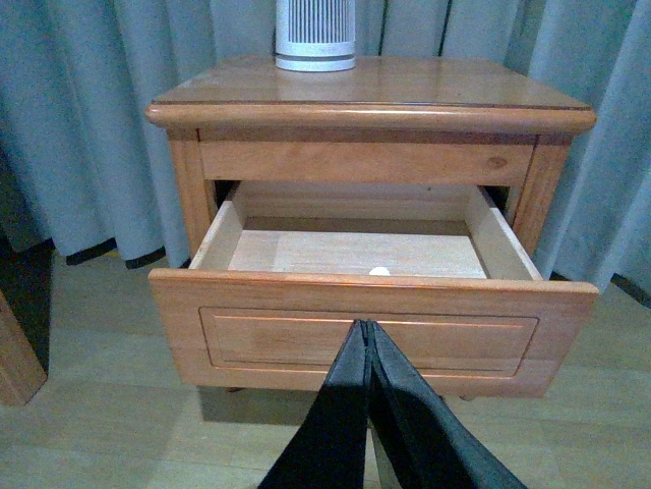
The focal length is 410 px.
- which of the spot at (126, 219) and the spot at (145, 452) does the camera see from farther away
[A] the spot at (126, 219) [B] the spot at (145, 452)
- [A] the spot at (126, 219)
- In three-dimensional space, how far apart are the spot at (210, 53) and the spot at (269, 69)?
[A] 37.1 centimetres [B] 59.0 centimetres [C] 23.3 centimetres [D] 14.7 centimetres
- [C] 23.3 centimetres
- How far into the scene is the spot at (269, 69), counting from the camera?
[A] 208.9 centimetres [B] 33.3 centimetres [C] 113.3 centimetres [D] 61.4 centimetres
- [D] 61.4 centimetres
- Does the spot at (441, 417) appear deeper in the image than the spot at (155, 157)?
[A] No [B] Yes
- [A] No
